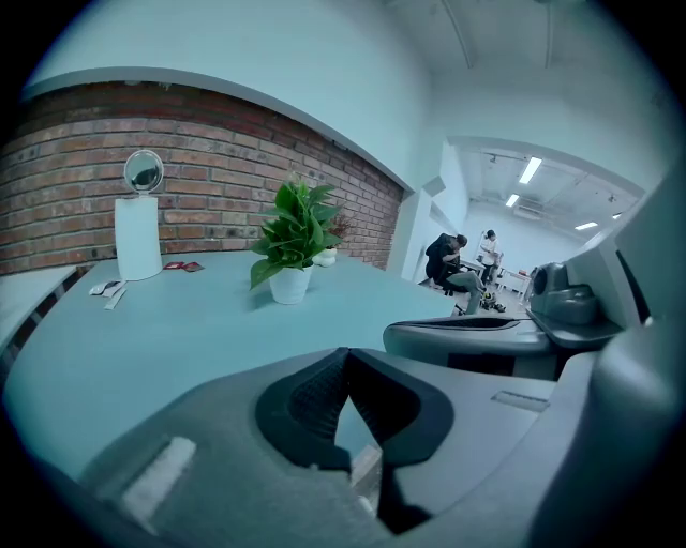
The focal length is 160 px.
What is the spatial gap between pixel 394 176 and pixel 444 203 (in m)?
1.63

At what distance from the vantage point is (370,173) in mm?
1104

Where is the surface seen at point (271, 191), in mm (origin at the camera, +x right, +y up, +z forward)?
(-341, 381, 677)

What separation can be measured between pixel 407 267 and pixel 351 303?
1518mm

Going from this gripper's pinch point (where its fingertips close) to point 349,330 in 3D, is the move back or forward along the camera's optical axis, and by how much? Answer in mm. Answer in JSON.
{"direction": "forward", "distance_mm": 201}

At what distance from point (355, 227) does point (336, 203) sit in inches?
10.43

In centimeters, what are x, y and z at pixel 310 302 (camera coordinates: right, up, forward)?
(-8.2, -7.4, 38.1)

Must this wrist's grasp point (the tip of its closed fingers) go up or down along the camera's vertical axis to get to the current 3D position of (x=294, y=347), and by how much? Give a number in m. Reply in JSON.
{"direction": "down", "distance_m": 0.068}

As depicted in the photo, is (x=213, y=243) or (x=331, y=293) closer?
(x=331, y=293)

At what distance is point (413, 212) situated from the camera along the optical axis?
1.52 metres

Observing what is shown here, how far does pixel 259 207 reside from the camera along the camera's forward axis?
667 millimetres

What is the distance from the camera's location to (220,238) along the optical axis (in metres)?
0.58

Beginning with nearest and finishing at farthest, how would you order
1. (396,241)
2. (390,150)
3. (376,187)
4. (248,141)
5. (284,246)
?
(284,246)
(248,141)
(390,150)
(376,187)
(396,241)

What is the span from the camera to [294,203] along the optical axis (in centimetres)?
28.1

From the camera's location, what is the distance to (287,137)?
0.62m

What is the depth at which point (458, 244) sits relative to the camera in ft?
6.92

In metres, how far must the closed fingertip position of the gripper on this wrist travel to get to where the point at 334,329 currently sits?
0.21

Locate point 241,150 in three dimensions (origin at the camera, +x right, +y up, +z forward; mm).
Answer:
(-427, 508, 512)

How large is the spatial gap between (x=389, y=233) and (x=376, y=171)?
636mm

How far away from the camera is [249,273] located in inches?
18.04

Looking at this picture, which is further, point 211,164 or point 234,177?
point 234,177

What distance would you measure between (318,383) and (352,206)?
1142 millimetres

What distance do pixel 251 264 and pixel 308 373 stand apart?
558mm

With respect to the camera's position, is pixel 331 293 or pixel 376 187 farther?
pixel 376 187

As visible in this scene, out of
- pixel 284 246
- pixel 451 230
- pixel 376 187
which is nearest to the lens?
pixel 284 246

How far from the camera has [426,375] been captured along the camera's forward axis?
0.217 feet

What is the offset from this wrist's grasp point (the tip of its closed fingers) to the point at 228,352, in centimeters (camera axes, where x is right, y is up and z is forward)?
(-17.8, -6.6, 8.4)
